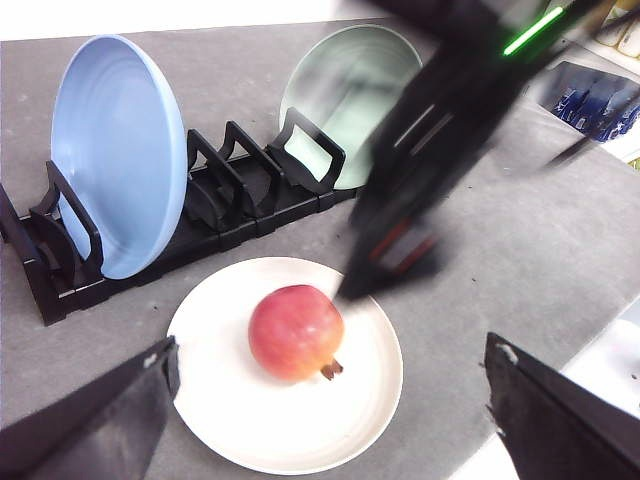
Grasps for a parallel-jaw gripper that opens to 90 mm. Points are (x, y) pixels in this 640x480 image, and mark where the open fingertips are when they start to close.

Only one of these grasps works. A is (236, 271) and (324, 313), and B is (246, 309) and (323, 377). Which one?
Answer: B

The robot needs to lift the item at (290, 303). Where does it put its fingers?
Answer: [[244, 317], [346, 349]]

